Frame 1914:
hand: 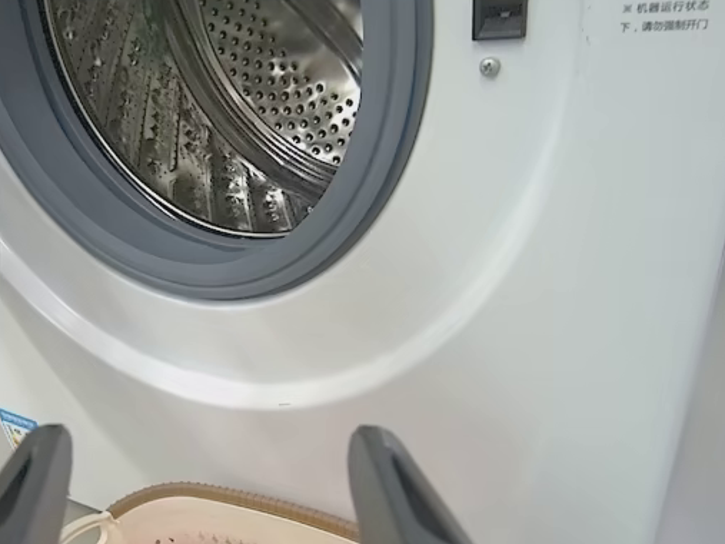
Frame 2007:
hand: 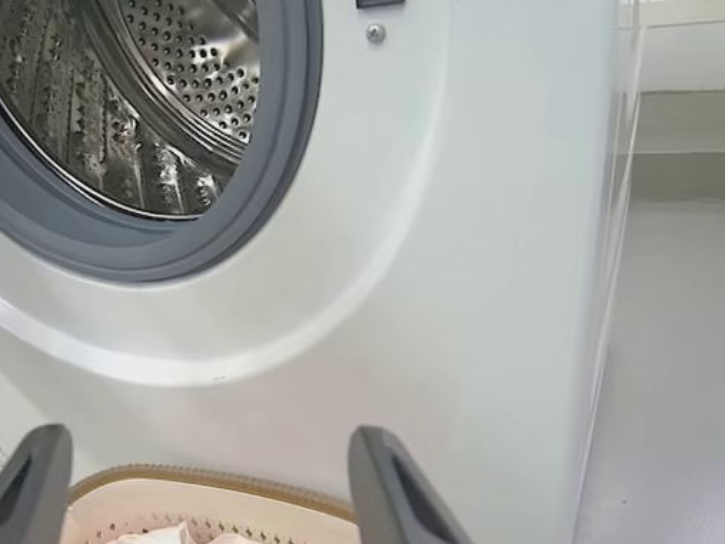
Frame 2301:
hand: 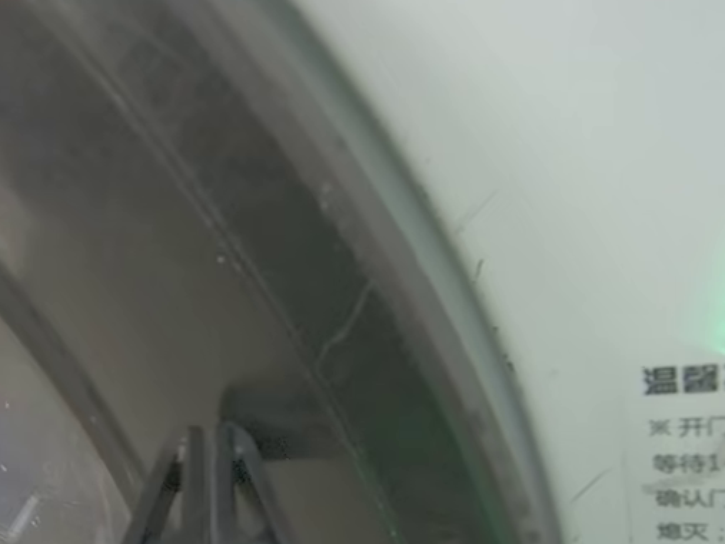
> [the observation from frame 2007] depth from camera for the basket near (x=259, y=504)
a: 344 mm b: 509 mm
b
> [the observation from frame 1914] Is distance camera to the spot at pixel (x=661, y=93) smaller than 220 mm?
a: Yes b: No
b
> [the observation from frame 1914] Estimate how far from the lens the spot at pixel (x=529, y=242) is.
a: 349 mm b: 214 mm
a
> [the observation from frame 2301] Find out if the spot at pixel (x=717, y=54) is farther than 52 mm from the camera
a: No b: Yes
b
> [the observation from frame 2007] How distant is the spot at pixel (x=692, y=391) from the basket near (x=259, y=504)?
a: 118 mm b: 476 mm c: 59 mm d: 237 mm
b
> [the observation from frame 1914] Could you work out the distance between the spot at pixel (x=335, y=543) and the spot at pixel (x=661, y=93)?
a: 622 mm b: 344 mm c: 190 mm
b
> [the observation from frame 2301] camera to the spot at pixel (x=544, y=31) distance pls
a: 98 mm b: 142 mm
a
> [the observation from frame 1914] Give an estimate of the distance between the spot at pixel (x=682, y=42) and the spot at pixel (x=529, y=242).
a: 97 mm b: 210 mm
a
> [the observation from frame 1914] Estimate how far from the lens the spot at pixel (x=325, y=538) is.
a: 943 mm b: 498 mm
b
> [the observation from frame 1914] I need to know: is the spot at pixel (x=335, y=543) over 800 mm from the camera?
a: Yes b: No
b
